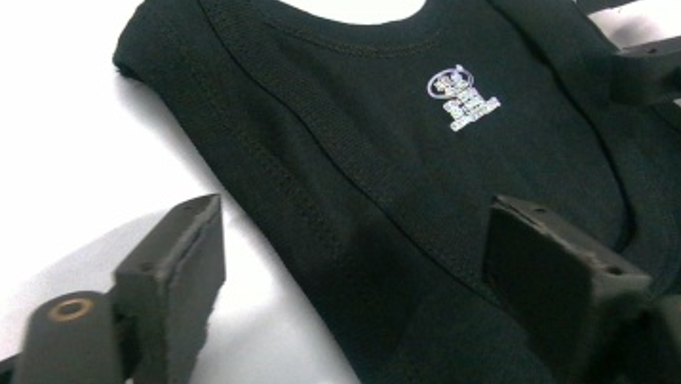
What distance separates pixel [78, 33] from the camera? The depth is 11.7 cm.
What distance separates pixel [596, 88] from the camera? The depth is 19.4 cm.
What distance separates the small white logo @ [461, 97] from the camera? The depth is 16.1 cm.
What distance separates pixel [558, 267] from the camera? The depth is 7.6 cm.
What distance separates pixel [642, 115] from the camera? The depth is 19.8 cm.
What distance separates pixel [565, 360] from the camera? The depth is 7.4 cm.
